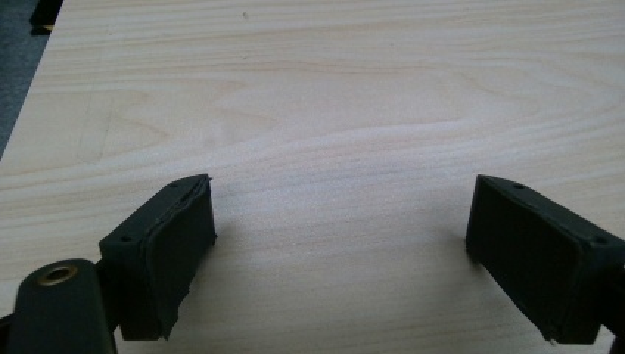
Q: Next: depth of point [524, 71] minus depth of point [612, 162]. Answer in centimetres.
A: 2.2 centimeters, approximately.
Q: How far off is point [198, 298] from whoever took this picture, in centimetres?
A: Around 9.7 centimeters.
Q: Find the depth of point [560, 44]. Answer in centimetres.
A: I'd say 14.6 centimeters.
